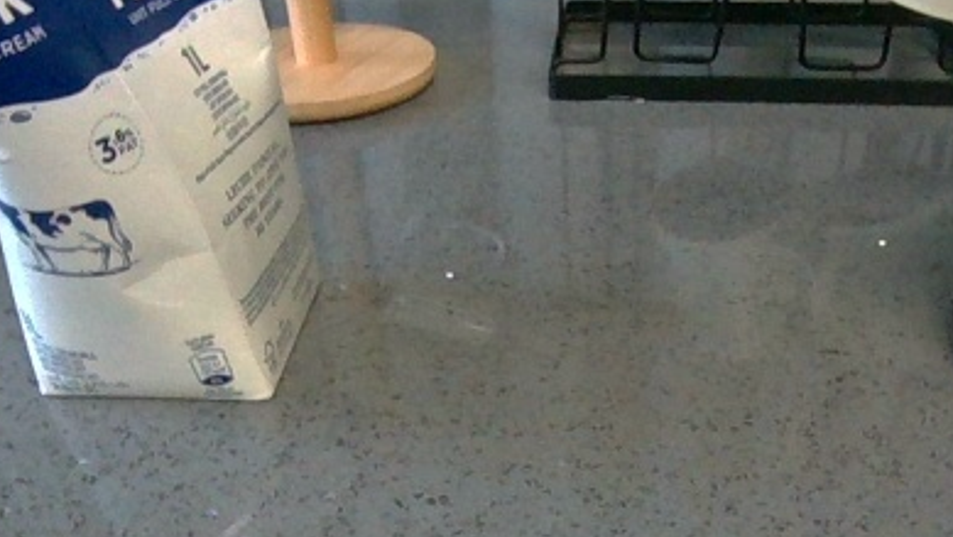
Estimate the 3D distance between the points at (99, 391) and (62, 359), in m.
0.015
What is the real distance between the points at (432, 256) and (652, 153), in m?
0.143
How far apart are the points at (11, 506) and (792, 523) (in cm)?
21.3
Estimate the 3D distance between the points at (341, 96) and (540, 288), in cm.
19.2
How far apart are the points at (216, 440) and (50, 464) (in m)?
0.047
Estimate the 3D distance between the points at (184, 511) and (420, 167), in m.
0.221
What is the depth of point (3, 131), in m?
0.221
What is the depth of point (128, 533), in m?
0.255
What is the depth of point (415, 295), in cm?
35.7
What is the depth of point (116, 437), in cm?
28.6
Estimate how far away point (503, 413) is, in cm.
29.4
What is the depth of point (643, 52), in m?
0.516
